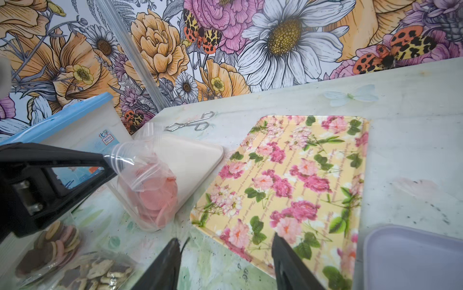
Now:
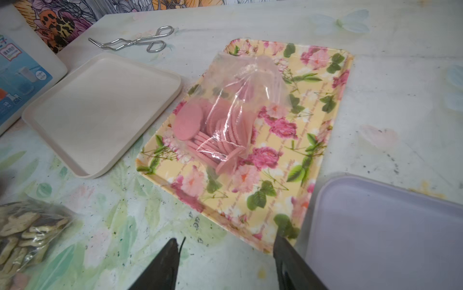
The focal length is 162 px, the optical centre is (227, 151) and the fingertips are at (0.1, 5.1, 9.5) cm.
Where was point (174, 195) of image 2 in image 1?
[225, 245]
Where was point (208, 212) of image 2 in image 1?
[256, 262]
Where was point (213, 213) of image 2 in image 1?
[262, 264]
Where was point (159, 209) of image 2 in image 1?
[209, 260]
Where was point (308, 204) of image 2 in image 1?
[355, 254]
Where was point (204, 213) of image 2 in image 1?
[254, 264]
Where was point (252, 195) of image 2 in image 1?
[297, 246]
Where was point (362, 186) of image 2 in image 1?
[410, 236]
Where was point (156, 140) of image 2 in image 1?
[206, 198]
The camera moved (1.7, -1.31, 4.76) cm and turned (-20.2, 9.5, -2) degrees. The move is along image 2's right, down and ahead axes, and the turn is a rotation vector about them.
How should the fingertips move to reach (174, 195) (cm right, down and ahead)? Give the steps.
Match in image 1: (225, 245)
Lens distortion: small
With the camera's turn undone = (225, 245) rotated by (20.2, -9.5, 2) degrees = (197, 180)
Parallax in x = 197 − 174 = 23 px
Pixels from centre = 197 − 227 = -30 px
Depth = (focal length × move right − pixels from centre × move ahead) / parallax = (162 × 1.7 − (-30) × 4.76) / 23 = (275.4 − (-142.8)) / 23 = 418.2 / 23 = 18.2 cm
Right of the camera ≈ -5.9 cm
Down from the camera ≈ 4.6 cm
From the fingertips = (right, down, depth) − fingertips = (-5.9, 4.6, 18.2) − (0.1, 5.1, 9.5) = (-6.0, -0.5, 8.7) cm
Would the fingertips close on that exact spot? no
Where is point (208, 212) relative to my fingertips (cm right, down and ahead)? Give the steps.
Match in image 1: (256, 262)
Lens distortion: small, but non-square pixels can throw off triangulation
Estimated depth ≈ 17.3 cm
Right of the camera ≈ -2.0 cm
Down from the camera ≈ 6.0 cm
From the fingertips = (right, down, depth) − fingertips = (-2.0, 6.0, 17.3) − (0.1, 5.1, 9.5) = (-2.1, 0.9, 7.8) cm
Would the fingertips close on that exact spot? no
